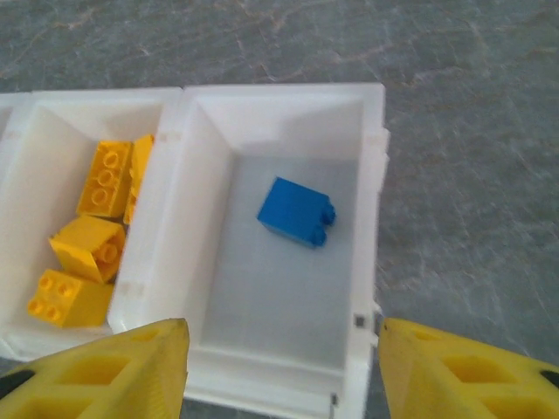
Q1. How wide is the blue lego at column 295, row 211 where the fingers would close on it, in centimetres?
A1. 3.4 cm.

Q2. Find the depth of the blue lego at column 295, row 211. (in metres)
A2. 0.217 m.

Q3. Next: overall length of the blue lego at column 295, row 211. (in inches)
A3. 1.9 in.

